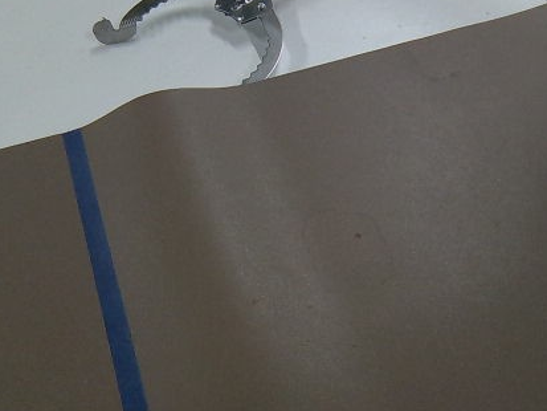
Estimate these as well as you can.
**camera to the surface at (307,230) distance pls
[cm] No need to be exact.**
About 31cm.

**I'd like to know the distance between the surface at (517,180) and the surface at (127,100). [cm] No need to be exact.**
About 32cm.

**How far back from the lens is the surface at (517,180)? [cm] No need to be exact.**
About 32cm.

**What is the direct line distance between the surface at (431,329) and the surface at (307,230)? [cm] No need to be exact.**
About 8cm.

